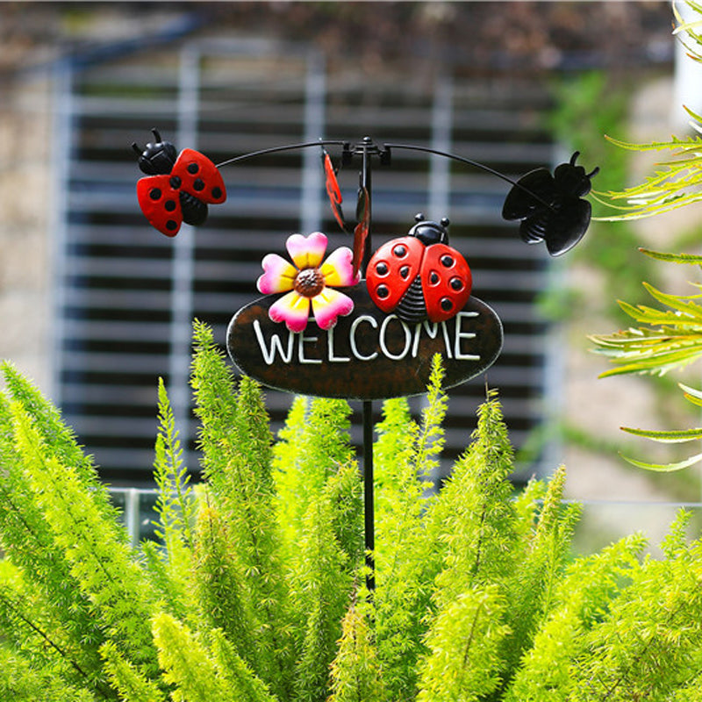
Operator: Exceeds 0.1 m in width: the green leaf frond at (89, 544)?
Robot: no
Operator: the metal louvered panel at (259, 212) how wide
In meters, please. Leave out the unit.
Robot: 1.56
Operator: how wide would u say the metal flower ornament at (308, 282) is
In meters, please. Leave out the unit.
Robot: 0.10
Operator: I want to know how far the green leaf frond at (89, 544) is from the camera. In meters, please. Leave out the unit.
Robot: 1.31
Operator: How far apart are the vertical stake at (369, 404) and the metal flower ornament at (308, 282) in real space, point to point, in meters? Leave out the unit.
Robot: 0.14
